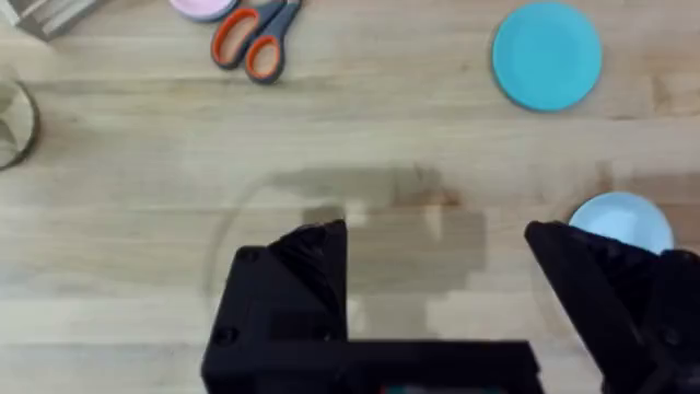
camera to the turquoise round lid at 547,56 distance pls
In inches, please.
16.6 inches

